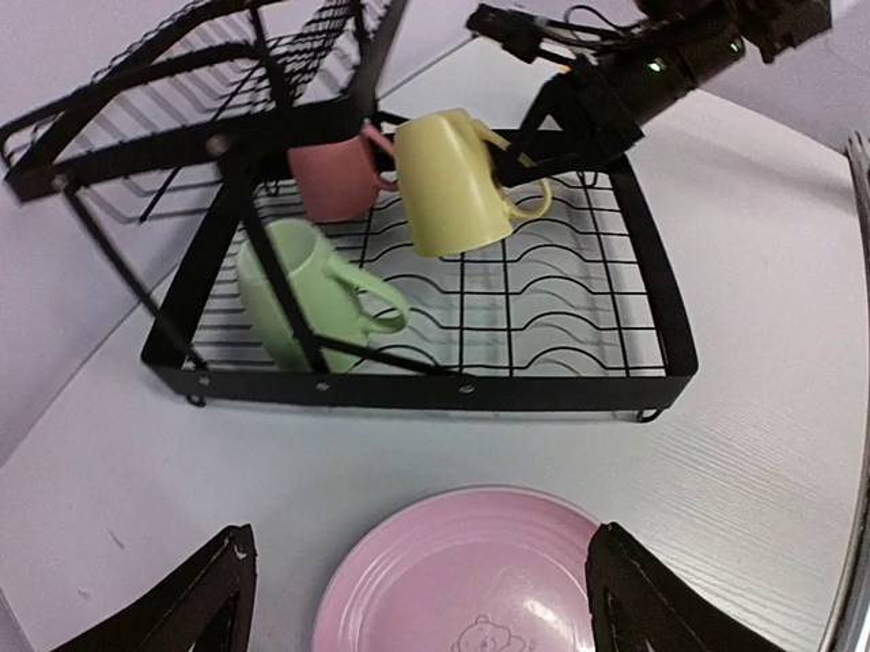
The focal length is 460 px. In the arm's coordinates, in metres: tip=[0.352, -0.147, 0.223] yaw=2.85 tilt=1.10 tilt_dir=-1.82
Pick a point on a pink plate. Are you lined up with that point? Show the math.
Pink plate: pixel (476, 584)
Spot straight below the gripper: (452, 597)
Error right in the picture ≈ 0.014 m
Error up in the picture ≈ 0.007 m
Picture right, in the arm's axes = (cos(yaw), sin(yaw)) = (cos(2.85), sin(2.85)) = (-0.958, 0.287)
Picture up, in the arm's axes = (-sin(yaw), cos(yaw)) = (-0.287, -0.958)
Move = error right × picture right + error up × picture up = 0.014 × (-0.958, 0.287) + 0.007 × (-0.287, -0.958) = (-0.015, -0.003) m
Target = tip + move = (0.352, -0.147) + (-0.015, -0.003) = (0.337, -0.150) m
Distance to move = √((-0.015)² + (-0.003)²) = 0.015 m
Lined up (within 0.02 m)? 0.015 < 0.02, so yes
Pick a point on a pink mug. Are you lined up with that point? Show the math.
Pink mug: pixel (337, 173)
Spot straight below the gripper: (452, 597)
Error right in the picture ≈ -0.088 m
Error up in the picture ≈ 0.335 m
Picture right, in the arm's axes = (cos(yaw), sin(yaw)) = (cos(2.85), sin(2.85)) = (-0.958, 0.287)
Picture up, in the arm's axes = (-sin(yaw), cos(yaw)) = (-0.287, -0.958)
Move = error right × picture right + error up × picture up = -0.088 × (-0.958, 0.287) + 0.335 × (-0.287, -0.958) = (-0.012, -0.346) m
Target = tip + move = (0.352, -0.147) + (-0.012, -0.346) = (0.340, -0.493) m
Distance to move = √((-0.012)² + (-0.346)²) = 0.346 m
Lined up (within 0.02 m)? 0.346 ≥ 0.02, so no
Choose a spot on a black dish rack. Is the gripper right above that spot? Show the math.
Black dish rack: pixel (409, 389)
Spot straight below the gripper: (452, 597)
Error right in the picture ≈ -0.023 m
Error up in the picture ≈ 0.130 m
Picture right, in the arm's axes = (cos(yaw), sin(yaw)) = (cos(2.85), sin(2.85)) = (-0.958, 0.287)
Picture up, in the arm's axes = (-sin(yaw), cos(yaw)) = (-0.287, -0.958)
Move = error right × picture right + error up × picture up = -0.023 × (-0.958, 0.287) + 0.130 × (-0.287, -0.958) = (-0.015, -0.131) m
Target = tip + move = (0.352, -0.147) + (-0.015, -0.131) = (0.337, -0.278) m
Distance to move = √((-0.015)² + (-0.131)²) = 0.132 m
Lined up (within 0.02 m)? 0.132 ≥ 0.02, so no
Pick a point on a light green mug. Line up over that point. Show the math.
Light green mug: pixel (322, 302)
Spot straight below the gripper: (452, 597)
Error right in the picture ≈ -0.074 m
Error up in the picture ≈ 0.170 m
Picture right, in the arm's axes = (cos(yaw), sin(yaw)) = (cos(2.85), sin(2.85)) = (-0.958, 0.287)
Picture up, in the arm's axes = (-sin(yaw), cos(yaw)) = (-0.287, -0.958)
Move = error right × picture right + error up × picture up = -0.074 × (-0.958, 0.287) + 0.170 × (-0.287, -0.958) = (0.022, -0.184) m
Target = tip + move = (0.352, -0.147) + (0.022, -0.184) = (0.374, -0.331) m
Distance to move = √(0.022² + (-0.184)²) = 0.185 m
Lined up to begin with (within 0.02 m)? 0.185 ≥ 0.02, so no
